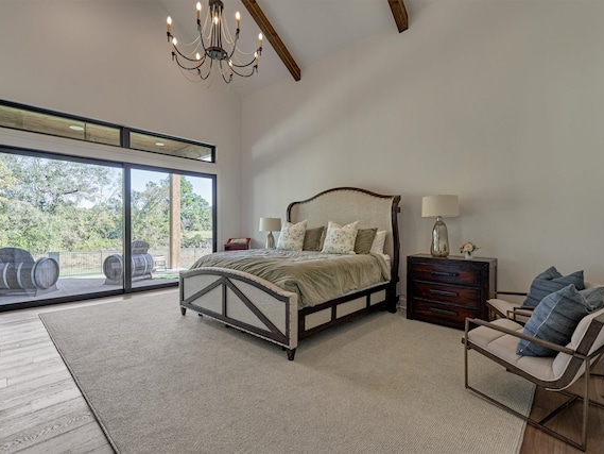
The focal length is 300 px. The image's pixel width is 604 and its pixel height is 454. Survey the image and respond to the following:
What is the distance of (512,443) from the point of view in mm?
1651

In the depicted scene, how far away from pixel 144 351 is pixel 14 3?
505 cm

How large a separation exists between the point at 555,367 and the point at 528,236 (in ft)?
7.26

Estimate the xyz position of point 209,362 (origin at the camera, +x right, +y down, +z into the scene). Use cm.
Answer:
(-81, 118, 266)

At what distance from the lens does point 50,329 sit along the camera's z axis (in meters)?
3.49

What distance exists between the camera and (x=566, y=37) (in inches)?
129

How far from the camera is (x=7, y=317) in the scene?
3.93 metres

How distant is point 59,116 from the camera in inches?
182

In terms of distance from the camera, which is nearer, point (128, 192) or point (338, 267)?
point (338, 267)

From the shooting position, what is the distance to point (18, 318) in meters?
3.89

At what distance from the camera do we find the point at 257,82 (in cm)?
647

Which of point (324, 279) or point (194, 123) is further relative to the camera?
point (194, 123)

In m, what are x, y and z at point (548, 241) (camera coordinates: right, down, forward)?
(2.73, 0.16, 3.37)

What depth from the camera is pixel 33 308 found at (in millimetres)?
4344

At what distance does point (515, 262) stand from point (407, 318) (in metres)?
1.43

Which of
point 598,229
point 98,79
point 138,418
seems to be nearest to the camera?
point 138,418

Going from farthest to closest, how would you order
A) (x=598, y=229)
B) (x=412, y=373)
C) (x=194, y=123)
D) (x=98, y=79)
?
1. (x=194, y=123)
2. (x=98, y=79)
3. (x=598, y=229)
4. (x=412, y=373)

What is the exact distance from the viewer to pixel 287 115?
6.06 metres

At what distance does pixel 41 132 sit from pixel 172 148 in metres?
1.96

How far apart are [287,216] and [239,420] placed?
4060 millimetres

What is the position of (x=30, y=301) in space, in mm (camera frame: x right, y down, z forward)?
(-3914, 1069, 4395)

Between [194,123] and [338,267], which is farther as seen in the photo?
[194,123]

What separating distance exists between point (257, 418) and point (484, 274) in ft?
9.00
